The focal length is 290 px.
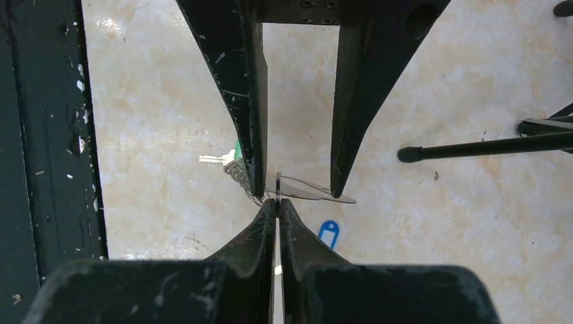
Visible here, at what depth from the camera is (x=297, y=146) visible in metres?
0.331

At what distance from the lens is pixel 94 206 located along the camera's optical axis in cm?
30.8

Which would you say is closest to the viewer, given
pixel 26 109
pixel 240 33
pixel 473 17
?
pixel 240 33

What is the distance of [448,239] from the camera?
0.357 meters

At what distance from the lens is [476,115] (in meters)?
0.354

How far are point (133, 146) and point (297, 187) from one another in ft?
0.603

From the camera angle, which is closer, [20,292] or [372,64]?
[372,64]

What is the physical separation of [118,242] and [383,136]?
319 millimetres

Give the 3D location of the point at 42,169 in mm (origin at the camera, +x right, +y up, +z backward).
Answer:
(-253, -5, -299)

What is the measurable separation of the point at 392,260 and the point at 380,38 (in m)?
0.327

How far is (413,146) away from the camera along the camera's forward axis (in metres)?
0.347

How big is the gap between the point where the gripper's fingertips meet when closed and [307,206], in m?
0.191

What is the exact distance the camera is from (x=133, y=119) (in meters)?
0.311

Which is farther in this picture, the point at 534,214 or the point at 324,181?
the point at 534,214

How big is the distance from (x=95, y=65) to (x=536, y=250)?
569mm

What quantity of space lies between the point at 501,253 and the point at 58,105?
21.34 inches

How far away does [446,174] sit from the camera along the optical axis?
0.353m

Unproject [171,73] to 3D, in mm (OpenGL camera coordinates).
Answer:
(-124, 98, -313)

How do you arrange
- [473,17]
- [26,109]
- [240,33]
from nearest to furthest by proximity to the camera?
[240,33] < [26,109] < [473,17]

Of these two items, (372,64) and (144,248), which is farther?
(144,248)

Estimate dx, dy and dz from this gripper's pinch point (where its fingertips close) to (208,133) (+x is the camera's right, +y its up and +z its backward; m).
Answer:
(-0.082, 0.054, -0.171)

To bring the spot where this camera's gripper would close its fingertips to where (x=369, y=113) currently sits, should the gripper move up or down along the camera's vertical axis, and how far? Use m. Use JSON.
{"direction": "up", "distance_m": 0.037}

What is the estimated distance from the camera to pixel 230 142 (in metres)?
0.323

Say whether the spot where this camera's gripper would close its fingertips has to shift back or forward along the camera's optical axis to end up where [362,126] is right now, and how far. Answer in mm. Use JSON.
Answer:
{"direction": "back", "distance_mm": 48}

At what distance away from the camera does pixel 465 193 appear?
357 millimetres

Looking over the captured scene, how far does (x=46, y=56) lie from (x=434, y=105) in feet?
1.407

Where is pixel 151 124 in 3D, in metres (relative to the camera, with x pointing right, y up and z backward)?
(-0.146, 0.042, -0.313)
